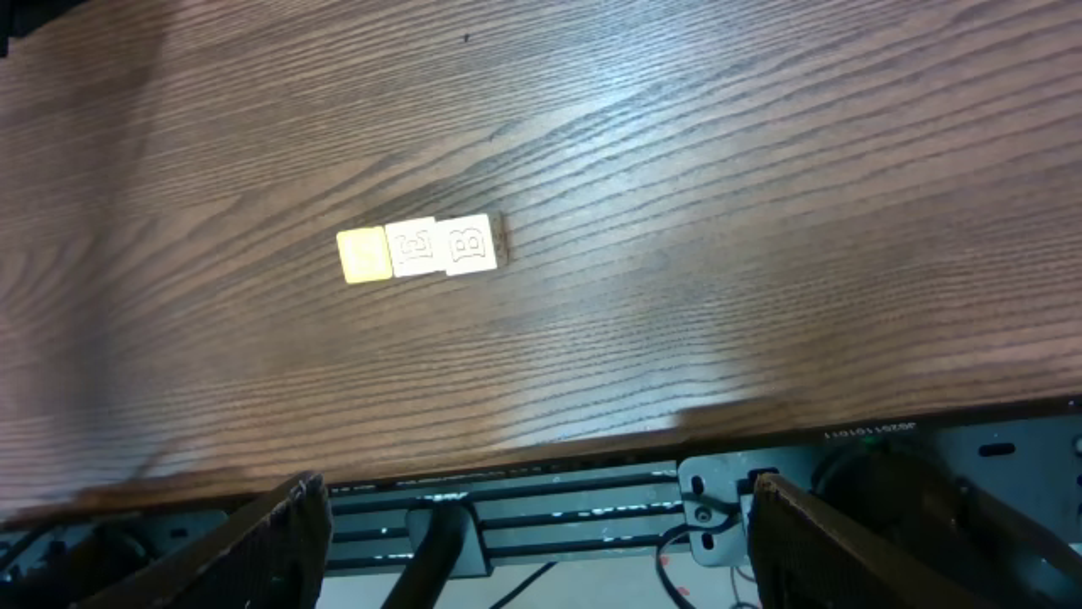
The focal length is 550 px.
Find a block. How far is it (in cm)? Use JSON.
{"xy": [362, 244], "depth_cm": 31.1}
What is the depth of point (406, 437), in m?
0.366
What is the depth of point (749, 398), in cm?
31.6
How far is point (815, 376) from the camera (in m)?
0.306
